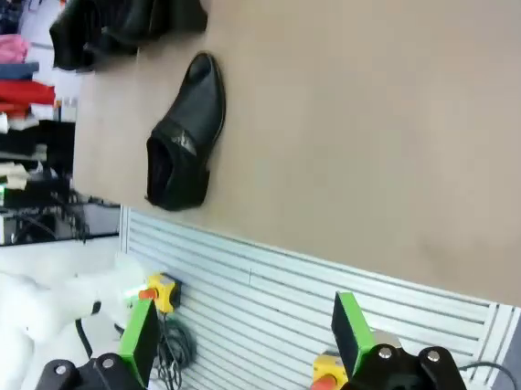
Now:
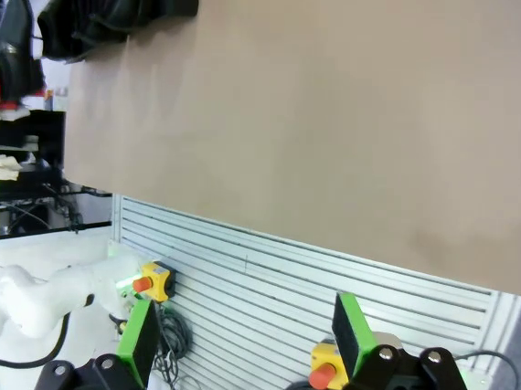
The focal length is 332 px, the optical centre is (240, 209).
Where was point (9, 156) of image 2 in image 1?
[18, 165]
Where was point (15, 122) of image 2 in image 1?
[24, 131]
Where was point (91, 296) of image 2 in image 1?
[98, 304]
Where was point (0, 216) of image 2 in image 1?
[7, 224]
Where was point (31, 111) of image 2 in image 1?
[40, 121]
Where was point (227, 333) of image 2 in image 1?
[230, 344]
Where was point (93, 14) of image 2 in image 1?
[105, 27]
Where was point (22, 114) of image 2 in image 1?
[31, 124]
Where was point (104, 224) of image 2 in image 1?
[111, 234]
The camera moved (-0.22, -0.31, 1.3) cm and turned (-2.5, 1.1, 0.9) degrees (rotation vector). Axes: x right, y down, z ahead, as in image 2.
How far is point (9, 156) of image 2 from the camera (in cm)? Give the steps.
Same point in image 1: (18, 165)
Lens distortion: too large to triangulate
Depth by eye ~ 150.2 cm
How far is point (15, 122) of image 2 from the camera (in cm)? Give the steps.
Same point in image 1: (24, 131)
Lens distortion: too large to triangulate
Depth by eye ~ 149.8 cm
